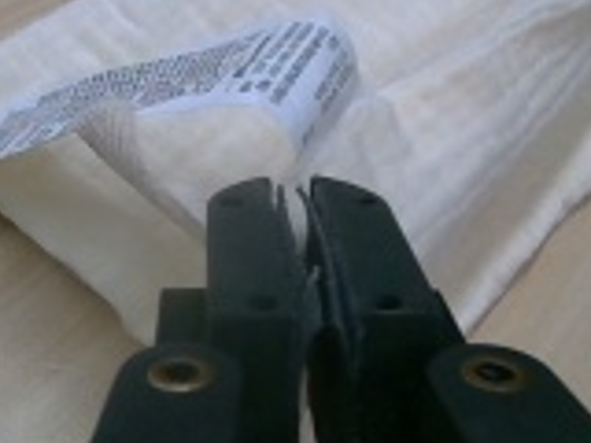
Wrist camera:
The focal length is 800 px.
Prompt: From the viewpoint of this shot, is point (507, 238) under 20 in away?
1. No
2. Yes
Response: 2

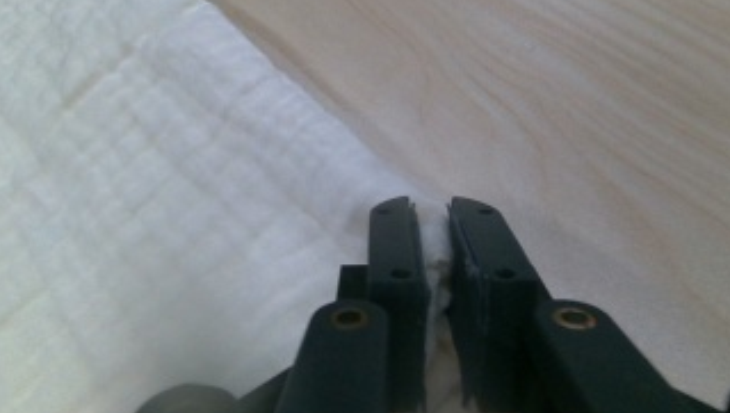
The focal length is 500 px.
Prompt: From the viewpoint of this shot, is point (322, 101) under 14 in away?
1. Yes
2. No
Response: 1

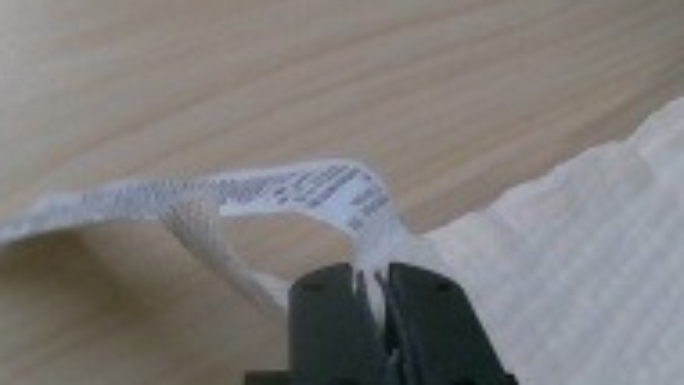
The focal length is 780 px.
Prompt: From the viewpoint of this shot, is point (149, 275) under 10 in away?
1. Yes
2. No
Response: 1

